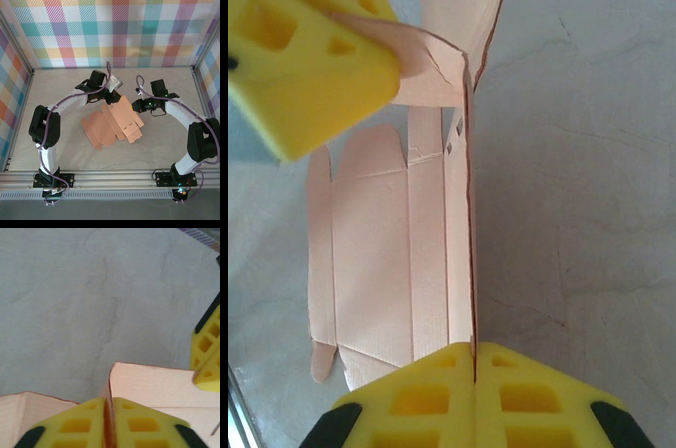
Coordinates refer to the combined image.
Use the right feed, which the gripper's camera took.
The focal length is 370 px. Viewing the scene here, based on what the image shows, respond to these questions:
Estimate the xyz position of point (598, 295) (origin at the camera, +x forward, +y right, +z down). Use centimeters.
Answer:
(20.1, 8.2, 4.0)

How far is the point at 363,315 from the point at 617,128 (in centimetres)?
22.7

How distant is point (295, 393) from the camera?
0.35 m

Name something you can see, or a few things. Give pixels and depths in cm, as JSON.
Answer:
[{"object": "paper box", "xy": [375, 262], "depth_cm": 28.5}]

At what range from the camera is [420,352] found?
0.25 m

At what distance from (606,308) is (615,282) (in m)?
0.01

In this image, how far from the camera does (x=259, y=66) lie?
75 mm

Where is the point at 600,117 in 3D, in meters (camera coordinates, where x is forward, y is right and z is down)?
(0.219, 0.091, -0.065)

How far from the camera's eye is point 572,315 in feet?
0.68

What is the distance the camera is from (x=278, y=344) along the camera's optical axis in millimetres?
376

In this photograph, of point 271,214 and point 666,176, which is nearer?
point 666,176

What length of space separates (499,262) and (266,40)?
18.8 cm

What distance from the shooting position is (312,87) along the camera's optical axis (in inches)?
3.22

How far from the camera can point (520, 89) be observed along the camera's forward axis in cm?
25.8

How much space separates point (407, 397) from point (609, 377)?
15.8 centimetres

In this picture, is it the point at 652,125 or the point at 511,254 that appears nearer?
the point at 652,125

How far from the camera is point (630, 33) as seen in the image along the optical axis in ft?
0.71

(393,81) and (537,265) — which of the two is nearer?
(393,81)
